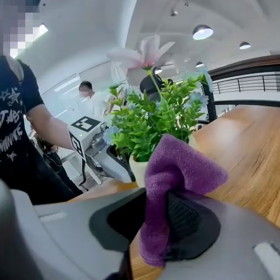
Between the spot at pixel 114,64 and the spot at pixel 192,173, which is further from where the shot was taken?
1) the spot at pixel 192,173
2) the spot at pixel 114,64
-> 2) the spot at pixel 114,64
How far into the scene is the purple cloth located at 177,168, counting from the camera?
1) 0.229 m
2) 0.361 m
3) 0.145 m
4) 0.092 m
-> 4) 0.092 m
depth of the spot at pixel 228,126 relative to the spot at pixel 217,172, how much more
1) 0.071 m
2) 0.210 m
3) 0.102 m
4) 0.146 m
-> 4) 0.146 m
